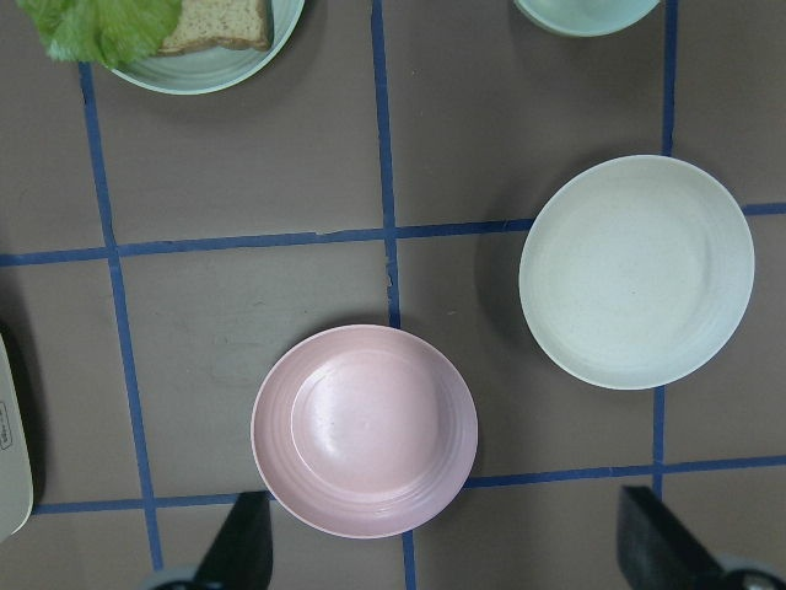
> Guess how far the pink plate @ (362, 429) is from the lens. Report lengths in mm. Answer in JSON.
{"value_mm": 529}
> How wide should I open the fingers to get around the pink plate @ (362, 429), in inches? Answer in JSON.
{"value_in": 8.1}
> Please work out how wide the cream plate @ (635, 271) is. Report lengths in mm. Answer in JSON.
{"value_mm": 204}
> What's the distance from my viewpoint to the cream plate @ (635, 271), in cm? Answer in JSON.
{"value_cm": 50.5}
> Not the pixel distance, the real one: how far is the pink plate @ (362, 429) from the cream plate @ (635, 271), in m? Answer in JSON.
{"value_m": 0.286}
